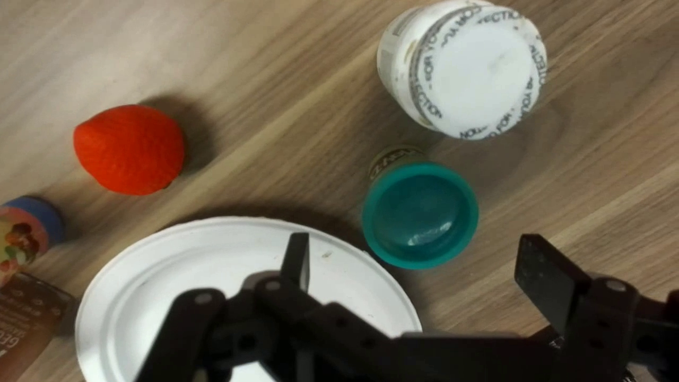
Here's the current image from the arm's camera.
Which is the more faraway one, point [52, 304] or point [175, 126]?
=> Point [52, 304] is farther.
how far is it point [175, 126] to point [245, 305]
=> roughly 11.1 centimeters
How far is point [346, 237] from where the picture was taken?
=> Maybe 23.5 centimeters.
What is the distance between the camera and point [64, 164]?
=> The camera is 21.2 centimeters from point [64, 164].
camera to point [146, 208] distance pls
=> 22.4 centimeters or so.
Work out how far point [346, 237] is from point [64, 164].
=> Somewhere around 16.1 centimeters.
Nearer to camera: point [165, 119], or point [245, 305]?
=> Point [245, 305] is in front.
